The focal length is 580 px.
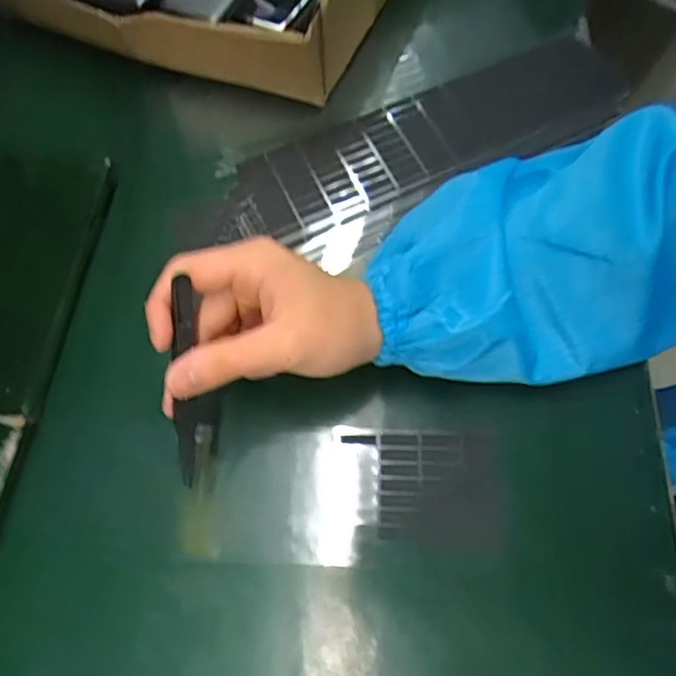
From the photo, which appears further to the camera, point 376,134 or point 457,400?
point 376,134

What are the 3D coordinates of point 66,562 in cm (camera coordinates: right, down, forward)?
(-15.0, 12.4, 32.3)

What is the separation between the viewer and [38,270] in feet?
1.571

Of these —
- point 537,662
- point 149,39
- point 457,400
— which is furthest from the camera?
point 149,39

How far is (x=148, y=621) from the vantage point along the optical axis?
0.315 metres

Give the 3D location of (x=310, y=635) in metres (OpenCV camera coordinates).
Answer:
(-0.014, 0.159, 0.312)

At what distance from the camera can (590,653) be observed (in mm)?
310

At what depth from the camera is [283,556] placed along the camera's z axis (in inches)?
12.97

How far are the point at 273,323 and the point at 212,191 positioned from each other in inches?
7.42

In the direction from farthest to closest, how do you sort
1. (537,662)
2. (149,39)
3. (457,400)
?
(149,39)
(457,400)
(537,662)

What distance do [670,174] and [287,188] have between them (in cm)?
24.2

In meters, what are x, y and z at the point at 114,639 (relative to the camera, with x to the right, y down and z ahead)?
(-0.119, 0.161, 0.310)

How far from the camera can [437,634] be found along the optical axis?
0.313 m

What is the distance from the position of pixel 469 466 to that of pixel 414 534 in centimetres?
5.1

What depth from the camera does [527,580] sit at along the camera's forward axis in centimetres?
32.3

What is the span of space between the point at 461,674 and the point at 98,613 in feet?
0.643

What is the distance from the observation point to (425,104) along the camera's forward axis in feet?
1.466

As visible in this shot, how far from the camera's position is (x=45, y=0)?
436 millimetres

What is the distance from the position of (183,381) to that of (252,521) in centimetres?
10.3

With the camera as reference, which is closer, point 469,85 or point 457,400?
point 457,400

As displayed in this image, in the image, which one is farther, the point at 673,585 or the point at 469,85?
the point at 469,85

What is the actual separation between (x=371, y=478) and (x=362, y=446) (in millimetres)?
20

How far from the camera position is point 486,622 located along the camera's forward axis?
0.316 metres
